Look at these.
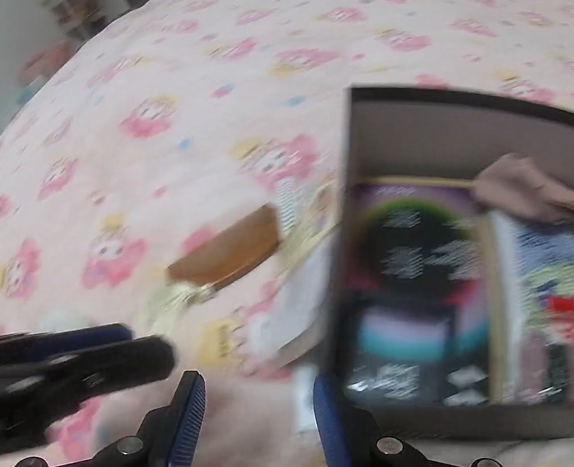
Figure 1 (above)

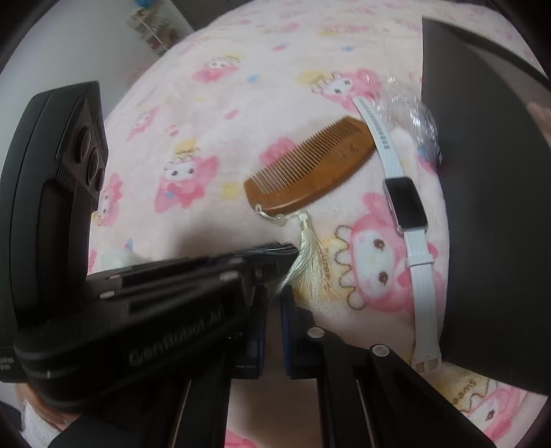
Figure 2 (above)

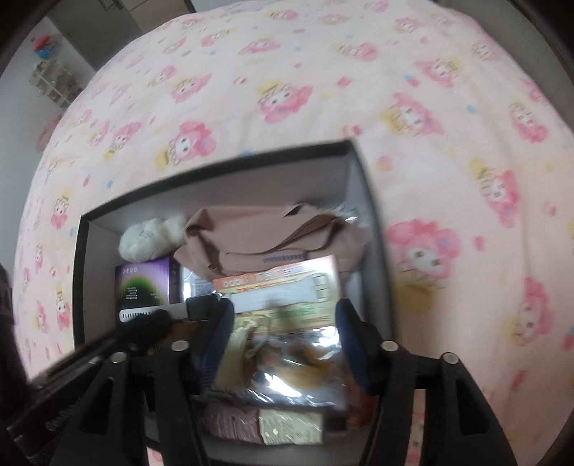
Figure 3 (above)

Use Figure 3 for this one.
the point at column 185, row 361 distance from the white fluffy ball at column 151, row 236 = 18.2 cm
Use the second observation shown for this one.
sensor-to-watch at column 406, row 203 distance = 11.2 cm
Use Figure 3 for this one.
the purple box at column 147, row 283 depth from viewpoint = 21.7 cm
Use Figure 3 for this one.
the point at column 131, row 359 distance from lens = 6.9 cm
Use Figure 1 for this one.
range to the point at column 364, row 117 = 26.7 cm
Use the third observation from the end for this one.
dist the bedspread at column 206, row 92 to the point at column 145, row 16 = 68.8 cm
